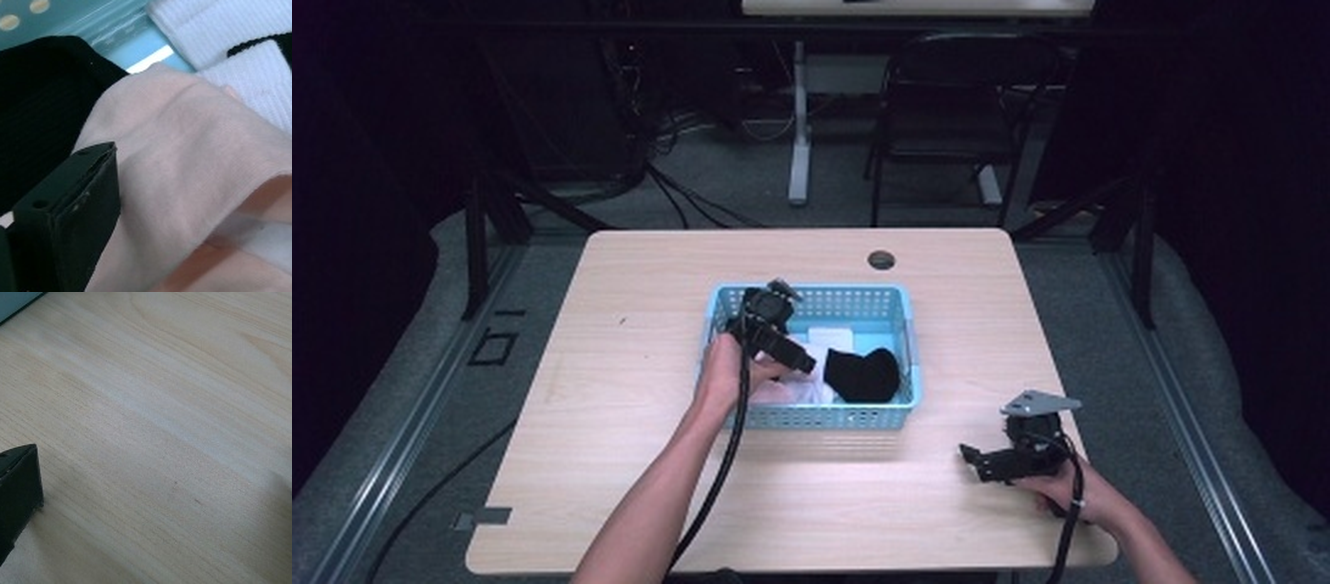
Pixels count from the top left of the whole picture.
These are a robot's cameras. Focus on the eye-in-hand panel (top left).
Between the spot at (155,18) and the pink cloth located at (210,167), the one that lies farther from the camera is the spot at (155,18).
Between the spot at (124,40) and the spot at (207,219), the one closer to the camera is the spot at (207,219).
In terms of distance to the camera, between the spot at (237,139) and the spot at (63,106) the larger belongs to the spot at (63,106).
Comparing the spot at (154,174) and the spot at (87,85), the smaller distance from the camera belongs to the spot at (154,174).
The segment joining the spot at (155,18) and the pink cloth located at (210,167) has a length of 10.5 cm.
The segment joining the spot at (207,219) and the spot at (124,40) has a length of 11.7 cm.
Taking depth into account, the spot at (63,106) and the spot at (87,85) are 1.7 cm apart.
